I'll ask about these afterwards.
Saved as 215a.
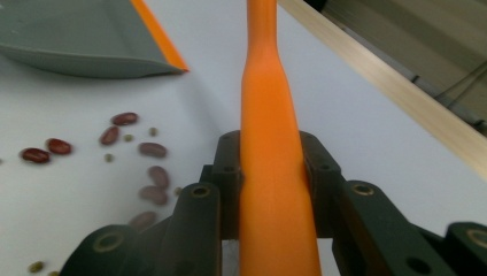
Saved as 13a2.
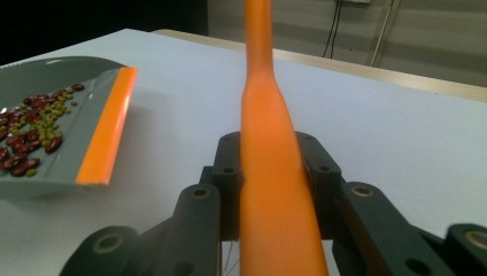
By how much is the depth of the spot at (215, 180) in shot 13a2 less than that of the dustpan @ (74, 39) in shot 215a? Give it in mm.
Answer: 133 mm
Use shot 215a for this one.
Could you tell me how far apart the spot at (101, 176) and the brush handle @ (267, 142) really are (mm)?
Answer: Approx. 108 mm
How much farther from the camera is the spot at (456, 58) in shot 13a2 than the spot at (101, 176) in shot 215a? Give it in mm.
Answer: 981 mm
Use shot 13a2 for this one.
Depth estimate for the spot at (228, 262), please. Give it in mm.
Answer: Approx. 136 mm
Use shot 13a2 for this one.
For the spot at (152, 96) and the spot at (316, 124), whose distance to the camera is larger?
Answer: The spot at (152, 96)
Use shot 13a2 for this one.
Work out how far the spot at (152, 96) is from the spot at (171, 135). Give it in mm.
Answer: Approx. 88 mm
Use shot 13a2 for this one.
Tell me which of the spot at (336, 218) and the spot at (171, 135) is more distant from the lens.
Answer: The spot at (171, 135)
